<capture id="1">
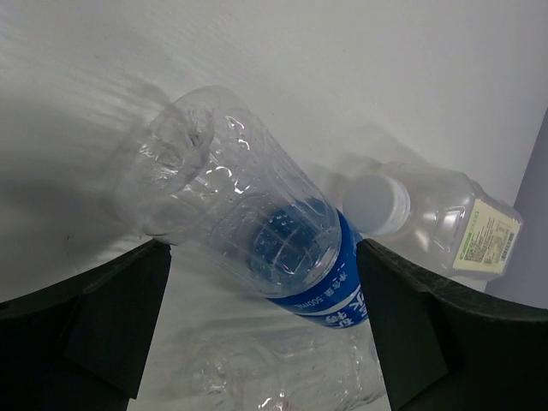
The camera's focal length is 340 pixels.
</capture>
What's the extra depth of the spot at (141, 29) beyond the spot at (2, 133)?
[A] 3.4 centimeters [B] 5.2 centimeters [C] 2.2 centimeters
C
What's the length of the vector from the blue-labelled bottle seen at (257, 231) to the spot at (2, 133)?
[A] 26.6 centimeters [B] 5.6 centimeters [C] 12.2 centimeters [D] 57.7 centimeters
C
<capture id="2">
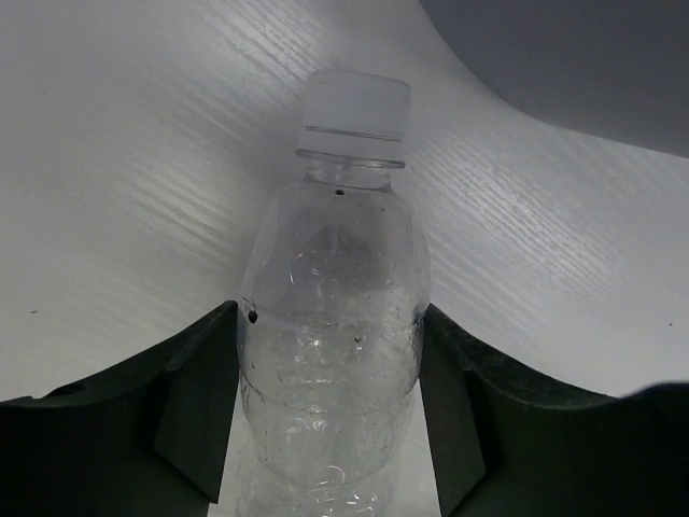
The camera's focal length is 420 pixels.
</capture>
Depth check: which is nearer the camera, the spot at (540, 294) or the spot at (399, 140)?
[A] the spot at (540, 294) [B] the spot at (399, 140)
B
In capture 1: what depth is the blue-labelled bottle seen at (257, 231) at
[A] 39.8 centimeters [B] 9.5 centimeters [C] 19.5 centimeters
C
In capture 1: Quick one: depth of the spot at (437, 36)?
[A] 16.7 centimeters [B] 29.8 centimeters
B
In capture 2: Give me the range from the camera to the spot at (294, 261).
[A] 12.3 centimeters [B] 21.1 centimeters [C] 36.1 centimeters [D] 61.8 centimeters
A
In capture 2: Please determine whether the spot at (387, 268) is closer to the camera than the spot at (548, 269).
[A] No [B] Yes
B
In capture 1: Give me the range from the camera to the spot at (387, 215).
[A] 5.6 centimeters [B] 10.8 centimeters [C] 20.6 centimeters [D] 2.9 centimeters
C
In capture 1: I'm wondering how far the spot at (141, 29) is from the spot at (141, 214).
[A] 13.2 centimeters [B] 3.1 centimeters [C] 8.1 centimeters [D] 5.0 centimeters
C
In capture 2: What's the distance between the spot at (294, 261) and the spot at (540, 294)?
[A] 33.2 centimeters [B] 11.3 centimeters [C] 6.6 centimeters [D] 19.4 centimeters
B
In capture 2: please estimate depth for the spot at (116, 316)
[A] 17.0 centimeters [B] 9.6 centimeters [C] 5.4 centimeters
A
